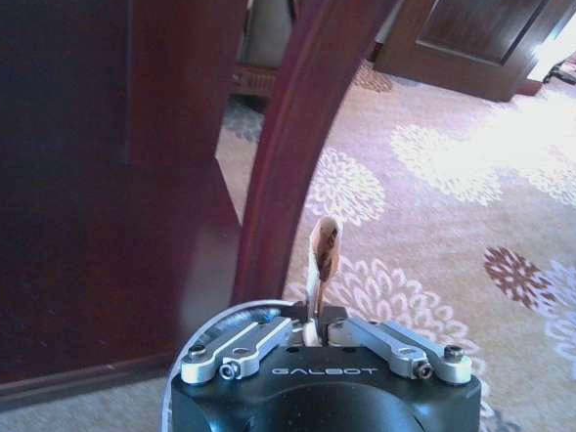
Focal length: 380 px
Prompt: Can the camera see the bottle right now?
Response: No

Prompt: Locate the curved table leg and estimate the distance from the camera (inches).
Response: x=297, y=135, 16 inches

